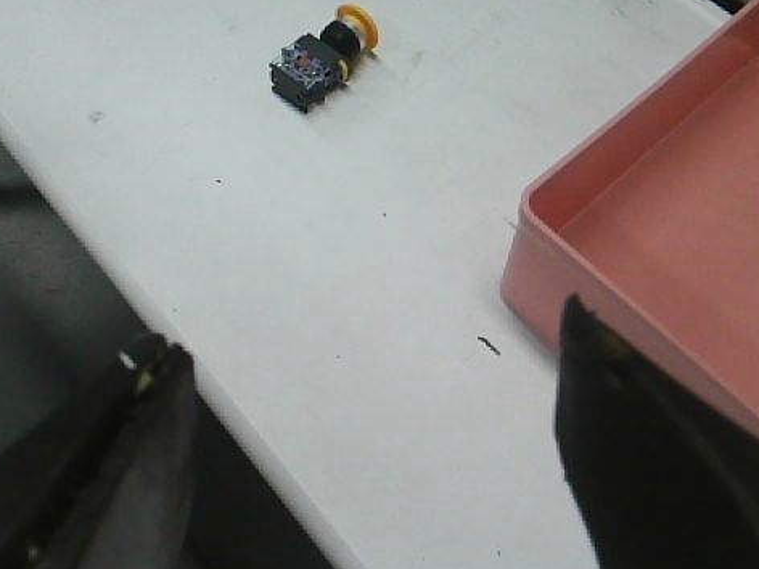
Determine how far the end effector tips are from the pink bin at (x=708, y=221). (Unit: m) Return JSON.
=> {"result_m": 0.437}
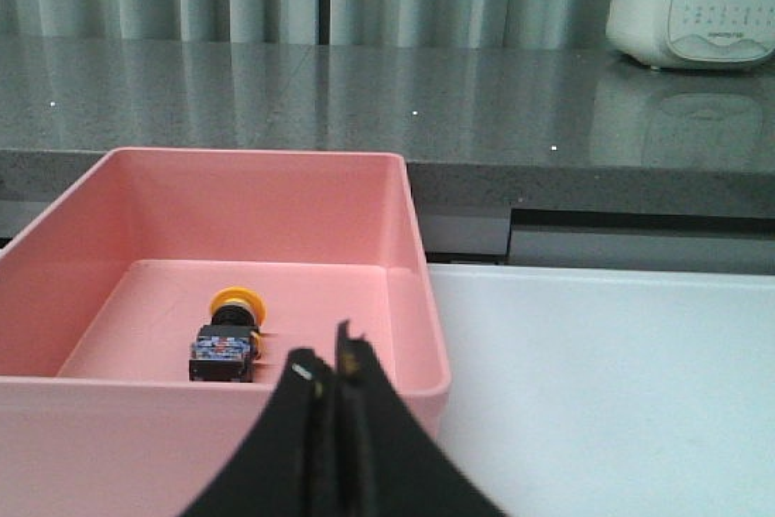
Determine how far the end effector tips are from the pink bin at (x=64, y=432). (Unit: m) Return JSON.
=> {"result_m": 0.214}
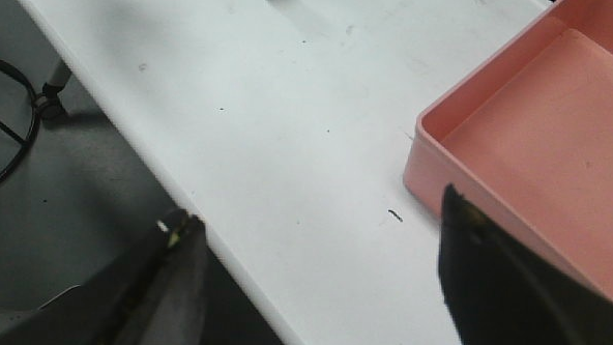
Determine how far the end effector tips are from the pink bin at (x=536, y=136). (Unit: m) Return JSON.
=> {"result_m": 0.440}
